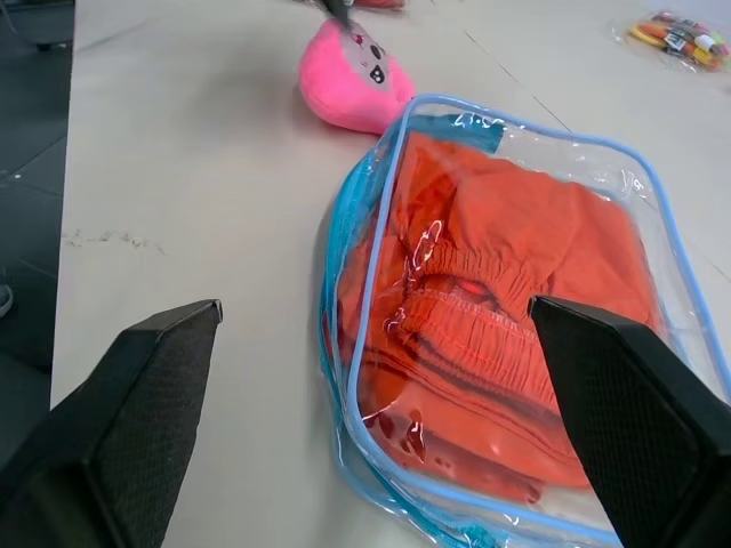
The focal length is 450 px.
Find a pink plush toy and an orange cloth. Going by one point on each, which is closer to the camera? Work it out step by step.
Pink plush toy: at (354, 85), depth ≈ 29.2 cm
Orange cloth: at (486, 233), depth ≈ 23.4 cm
Comparison: 23.4 < 29.2
Closer: orange cloth
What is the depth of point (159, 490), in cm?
7.0
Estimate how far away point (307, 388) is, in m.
0.200
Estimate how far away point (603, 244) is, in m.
0.256
